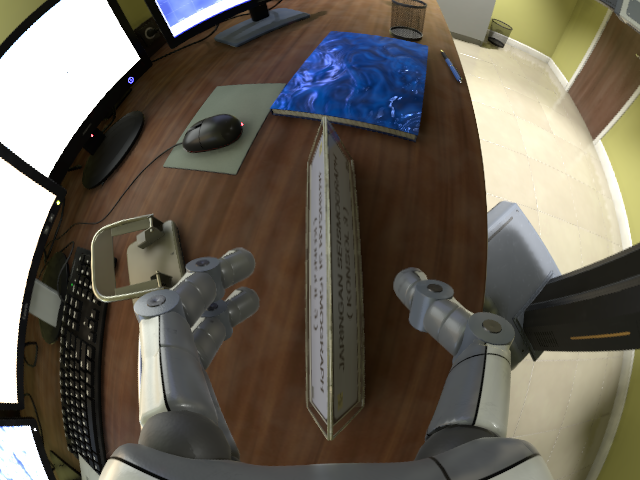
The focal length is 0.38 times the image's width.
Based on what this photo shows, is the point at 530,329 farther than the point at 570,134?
No

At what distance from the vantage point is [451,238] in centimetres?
25.7

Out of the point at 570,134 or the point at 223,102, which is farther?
the point at 570,134

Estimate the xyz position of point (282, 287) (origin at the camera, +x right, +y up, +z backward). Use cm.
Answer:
(-4.1, -5.1, -26.0)

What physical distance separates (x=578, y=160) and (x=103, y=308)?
2.584 meters

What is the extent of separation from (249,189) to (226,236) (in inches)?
2.70

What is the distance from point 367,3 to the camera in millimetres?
530

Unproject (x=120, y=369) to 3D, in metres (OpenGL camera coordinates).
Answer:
(-0.293, -0.190, -0.239)

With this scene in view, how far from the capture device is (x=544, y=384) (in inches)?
27.39

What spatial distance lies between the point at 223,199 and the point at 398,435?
354mm

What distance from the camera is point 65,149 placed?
0.282 meters

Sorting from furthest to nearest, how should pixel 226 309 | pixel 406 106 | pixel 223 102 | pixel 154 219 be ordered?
pixel 223 102
pixel 406 106
pixel 154 219
pixel 226 309

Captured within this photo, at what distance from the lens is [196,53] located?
0.505 meters

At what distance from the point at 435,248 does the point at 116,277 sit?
1.486 feet

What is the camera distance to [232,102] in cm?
37.6

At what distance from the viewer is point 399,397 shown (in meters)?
0.207

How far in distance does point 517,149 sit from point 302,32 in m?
1.471

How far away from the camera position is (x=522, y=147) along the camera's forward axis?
1.137 m

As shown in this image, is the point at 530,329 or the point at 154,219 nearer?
the point at 154,219

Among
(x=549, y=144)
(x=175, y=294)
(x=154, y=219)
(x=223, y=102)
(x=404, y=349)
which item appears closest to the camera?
(x=175, y=294)

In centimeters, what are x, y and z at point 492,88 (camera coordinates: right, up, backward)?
(136.9, 120.3, -134.2)

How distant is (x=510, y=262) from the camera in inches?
27.21

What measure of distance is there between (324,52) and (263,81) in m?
0.135
